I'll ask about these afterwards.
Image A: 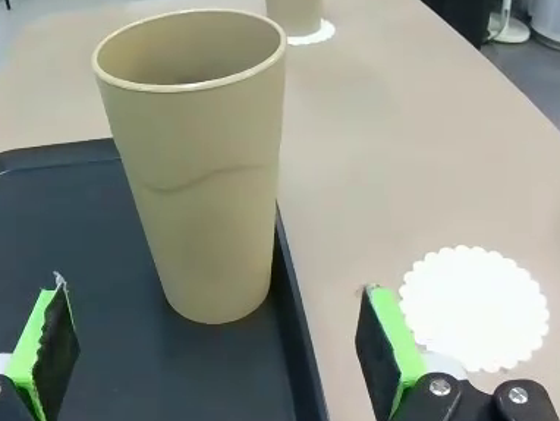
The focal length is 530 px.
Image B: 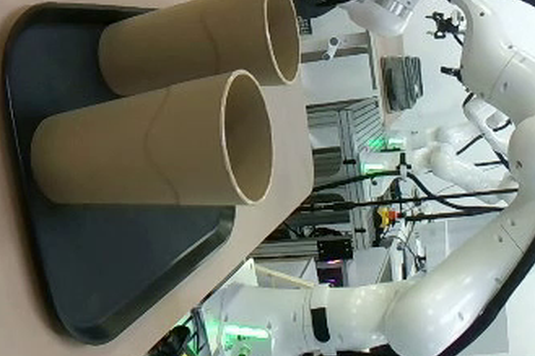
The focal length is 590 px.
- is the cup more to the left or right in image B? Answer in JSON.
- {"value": "left"}
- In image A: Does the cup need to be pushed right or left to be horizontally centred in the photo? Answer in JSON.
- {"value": "right"}
